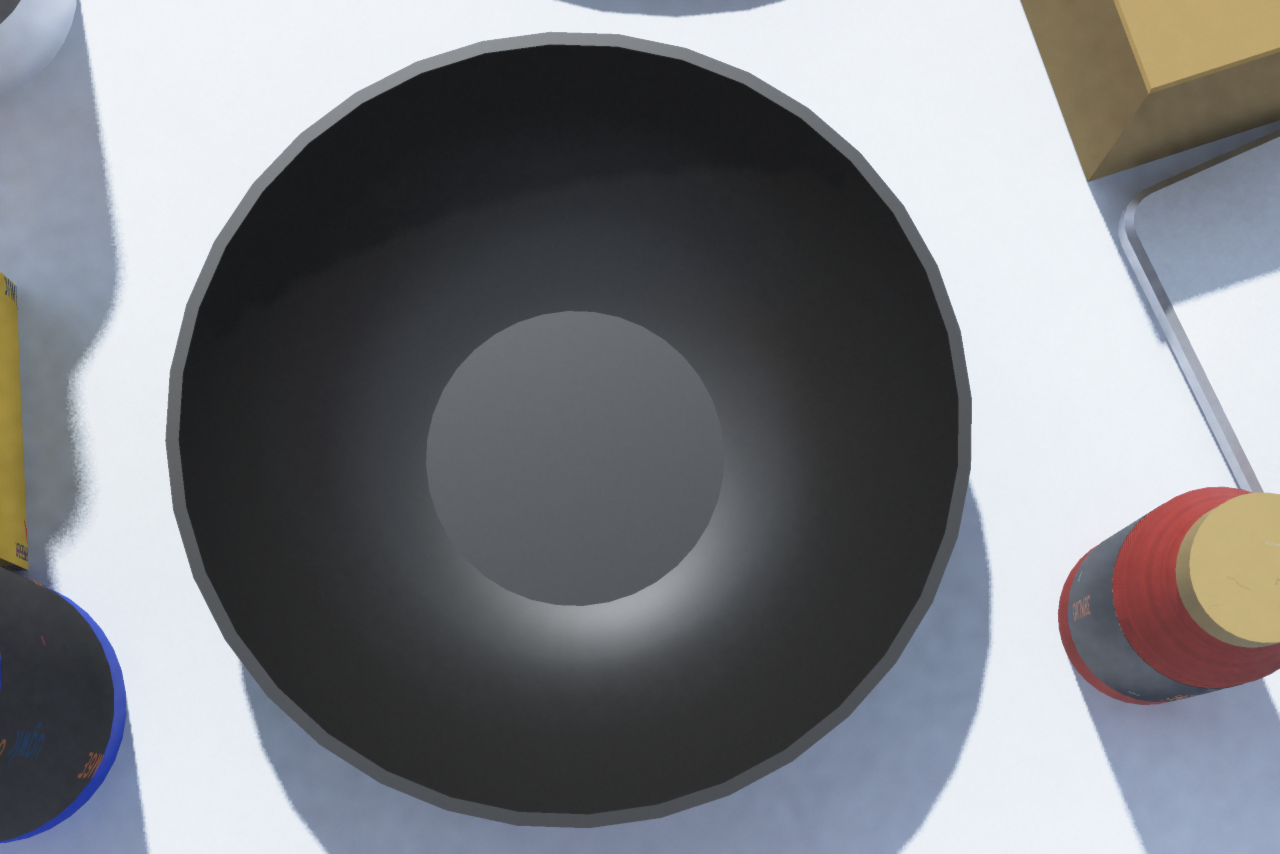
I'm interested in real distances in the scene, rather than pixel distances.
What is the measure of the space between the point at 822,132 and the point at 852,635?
0.115m

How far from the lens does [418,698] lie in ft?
1.942

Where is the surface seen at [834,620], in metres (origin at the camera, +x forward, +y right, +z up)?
(0.589, 0.045, -0.045)

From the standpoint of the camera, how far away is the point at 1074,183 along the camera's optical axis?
637mm

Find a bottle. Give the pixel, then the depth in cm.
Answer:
(1179,599), 51.7 cm

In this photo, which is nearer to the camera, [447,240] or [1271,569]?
[1271,569]

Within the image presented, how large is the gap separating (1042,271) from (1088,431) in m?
0.042

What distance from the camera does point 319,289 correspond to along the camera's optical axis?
60.6cm

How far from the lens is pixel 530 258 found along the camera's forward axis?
0.626 metres

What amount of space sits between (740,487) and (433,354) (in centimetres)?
8.3

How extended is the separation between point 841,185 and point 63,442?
20.3cm

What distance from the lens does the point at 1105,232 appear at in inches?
25.00

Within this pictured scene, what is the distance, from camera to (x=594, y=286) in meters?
0.627

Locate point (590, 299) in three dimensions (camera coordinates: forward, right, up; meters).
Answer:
(0.627, -0.012, 0.032)

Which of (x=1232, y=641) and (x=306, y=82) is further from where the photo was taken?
(x=306, y=82)

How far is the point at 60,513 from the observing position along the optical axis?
62.3 centimetres

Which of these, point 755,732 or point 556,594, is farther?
point 556,594

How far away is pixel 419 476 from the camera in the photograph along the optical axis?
0.620 metres
